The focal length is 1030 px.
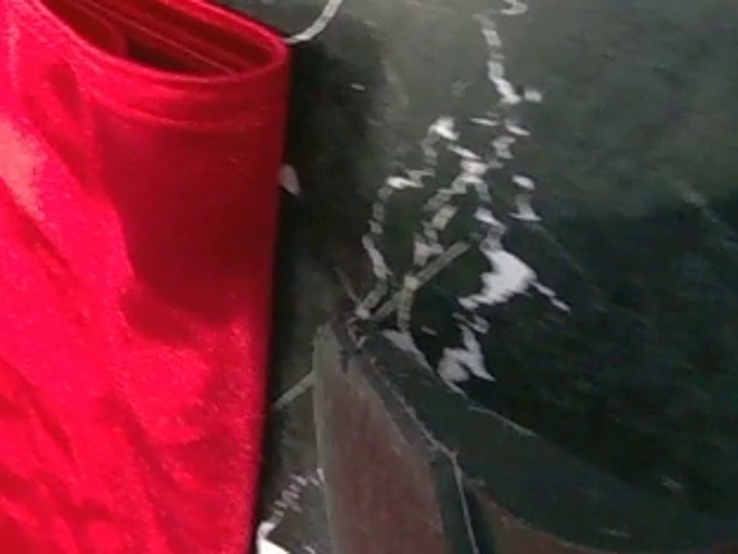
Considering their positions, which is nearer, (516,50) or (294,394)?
(516,50)

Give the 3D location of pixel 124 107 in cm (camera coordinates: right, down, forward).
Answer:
(-3.5, -2.4, 14.1)

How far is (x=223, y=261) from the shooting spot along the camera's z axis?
0.15m

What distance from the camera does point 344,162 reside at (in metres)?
0.14

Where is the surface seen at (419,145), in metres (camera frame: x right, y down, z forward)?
(0.006, -0.017, 0.134)

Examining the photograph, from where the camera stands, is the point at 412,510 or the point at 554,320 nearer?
the point at 412,510

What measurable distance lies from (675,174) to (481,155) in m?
0.02

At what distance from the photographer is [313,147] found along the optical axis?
146 mm

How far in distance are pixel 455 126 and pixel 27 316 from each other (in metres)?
0.12

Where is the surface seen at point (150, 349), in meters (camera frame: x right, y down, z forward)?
(-0.038, 0.013, 0.177)

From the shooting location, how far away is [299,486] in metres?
0.18

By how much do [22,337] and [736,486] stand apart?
15.3 centimetres

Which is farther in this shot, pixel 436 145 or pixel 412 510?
pixel 436 145

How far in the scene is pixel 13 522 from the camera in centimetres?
25.6

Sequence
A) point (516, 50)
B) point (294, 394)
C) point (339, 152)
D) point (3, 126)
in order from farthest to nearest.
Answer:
point (3, 126) > point (294, 394) > point (339, 152) > point (516, 50)

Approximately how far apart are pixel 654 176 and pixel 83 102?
3.64 inches

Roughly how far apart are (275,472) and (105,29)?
80mm

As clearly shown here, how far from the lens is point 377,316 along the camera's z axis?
0.15 m

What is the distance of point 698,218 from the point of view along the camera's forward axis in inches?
4.49

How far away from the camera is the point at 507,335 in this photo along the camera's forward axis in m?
0.14

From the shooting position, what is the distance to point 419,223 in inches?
5.44

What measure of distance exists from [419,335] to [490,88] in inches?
1.47

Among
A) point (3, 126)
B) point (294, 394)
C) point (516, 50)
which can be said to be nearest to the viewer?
point (516, 50)
